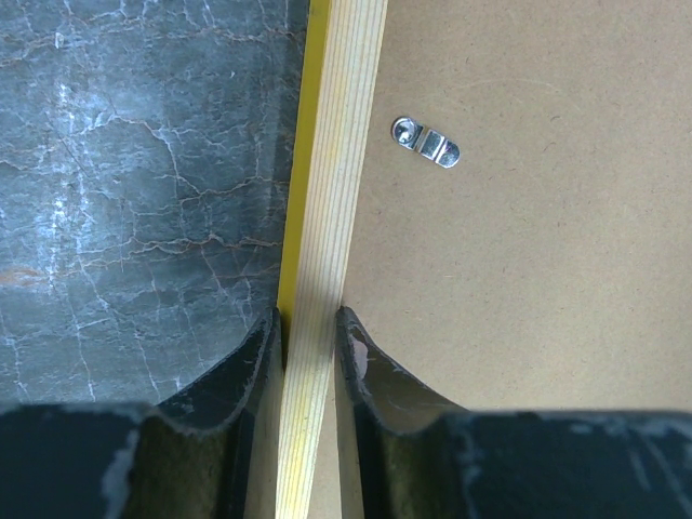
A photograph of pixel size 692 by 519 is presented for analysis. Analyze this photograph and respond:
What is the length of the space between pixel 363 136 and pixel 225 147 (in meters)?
0.039

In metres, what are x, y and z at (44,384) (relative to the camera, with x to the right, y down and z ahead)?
(-0.092, 0.038, 0.136)

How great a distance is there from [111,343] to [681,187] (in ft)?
0.691

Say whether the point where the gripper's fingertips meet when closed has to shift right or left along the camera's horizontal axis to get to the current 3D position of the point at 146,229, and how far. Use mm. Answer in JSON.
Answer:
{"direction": "left", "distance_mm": 45}

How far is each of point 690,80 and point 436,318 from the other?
0.120m

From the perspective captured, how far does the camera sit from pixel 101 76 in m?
0.115

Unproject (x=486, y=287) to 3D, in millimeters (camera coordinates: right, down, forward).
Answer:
(50, 10, 172)

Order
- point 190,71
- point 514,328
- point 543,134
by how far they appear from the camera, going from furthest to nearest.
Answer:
point 514,328, point 543,134, point 190,71

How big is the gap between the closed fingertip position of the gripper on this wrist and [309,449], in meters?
0.045

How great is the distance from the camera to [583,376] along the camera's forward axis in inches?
8.03

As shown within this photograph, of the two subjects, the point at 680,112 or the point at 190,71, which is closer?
the point at 190,71

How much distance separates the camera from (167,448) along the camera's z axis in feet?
0.116

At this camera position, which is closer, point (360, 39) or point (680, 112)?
point (360, 39)

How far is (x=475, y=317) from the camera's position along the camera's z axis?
17.6 cm

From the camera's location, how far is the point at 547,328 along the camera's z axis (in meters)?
0.188

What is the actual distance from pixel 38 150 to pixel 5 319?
50 mm

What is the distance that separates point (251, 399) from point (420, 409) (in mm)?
28

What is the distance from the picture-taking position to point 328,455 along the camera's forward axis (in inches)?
7.09

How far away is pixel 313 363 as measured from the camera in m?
0.147

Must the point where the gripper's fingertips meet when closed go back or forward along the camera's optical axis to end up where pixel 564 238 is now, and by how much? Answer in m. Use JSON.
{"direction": "forward", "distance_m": 0.027}

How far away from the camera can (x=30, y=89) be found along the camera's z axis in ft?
0.363

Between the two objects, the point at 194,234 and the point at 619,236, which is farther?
the point at 619,236

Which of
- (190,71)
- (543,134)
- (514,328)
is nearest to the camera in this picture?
(190,71)

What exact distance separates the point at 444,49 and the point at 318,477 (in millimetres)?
158

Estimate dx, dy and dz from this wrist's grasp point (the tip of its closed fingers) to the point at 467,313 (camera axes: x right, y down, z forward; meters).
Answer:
(0.056, 0.000, 0.025)

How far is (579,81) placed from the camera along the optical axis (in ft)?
0.507

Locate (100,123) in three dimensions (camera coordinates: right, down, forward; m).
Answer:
(-0.065, -0.036, 0.118)
